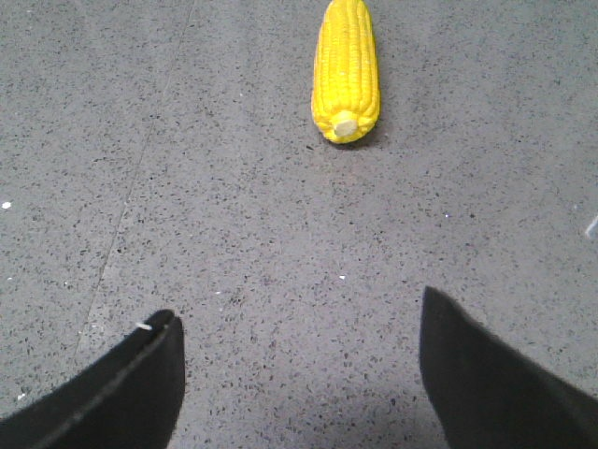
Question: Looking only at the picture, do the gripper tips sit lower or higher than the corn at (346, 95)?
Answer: Lower.

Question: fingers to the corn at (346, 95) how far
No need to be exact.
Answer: 9 in.

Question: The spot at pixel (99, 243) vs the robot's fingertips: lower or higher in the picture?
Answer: Higher.

